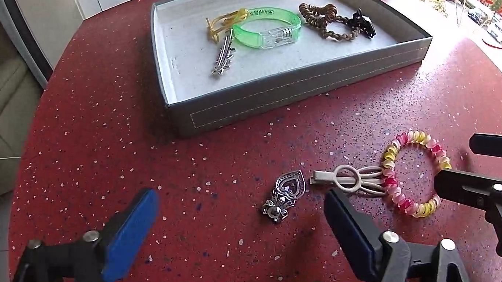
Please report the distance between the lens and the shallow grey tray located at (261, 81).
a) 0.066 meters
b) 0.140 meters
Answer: b
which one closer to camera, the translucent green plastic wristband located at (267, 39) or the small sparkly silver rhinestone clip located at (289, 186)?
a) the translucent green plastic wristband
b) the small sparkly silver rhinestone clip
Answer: b
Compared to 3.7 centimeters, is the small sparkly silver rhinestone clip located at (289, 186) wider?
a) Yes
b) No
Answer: b
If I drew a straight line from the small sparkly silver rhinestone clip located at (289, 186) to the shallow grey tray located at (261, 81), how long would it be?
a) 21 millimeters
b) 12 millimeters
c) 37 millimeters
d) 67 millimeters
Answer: d
